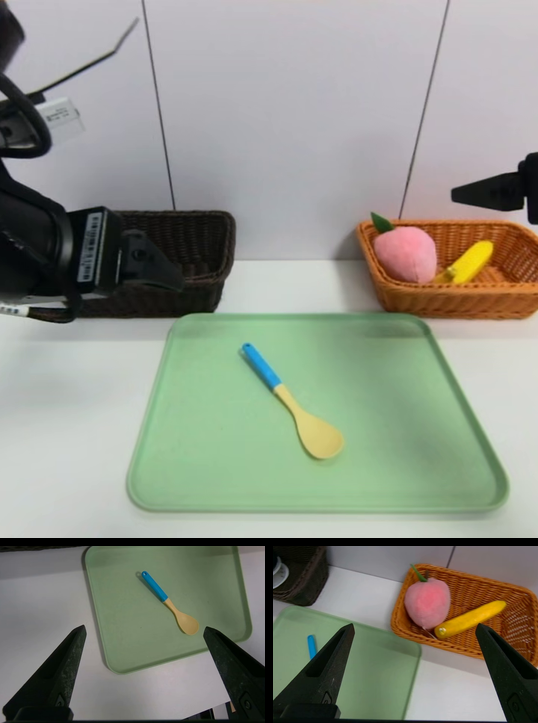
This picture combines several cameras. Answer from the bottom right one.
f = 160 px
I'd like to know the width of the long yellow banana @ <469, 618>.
approximately 1.5 in

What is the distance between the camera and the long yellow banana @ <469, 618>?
approximately 14.5 in

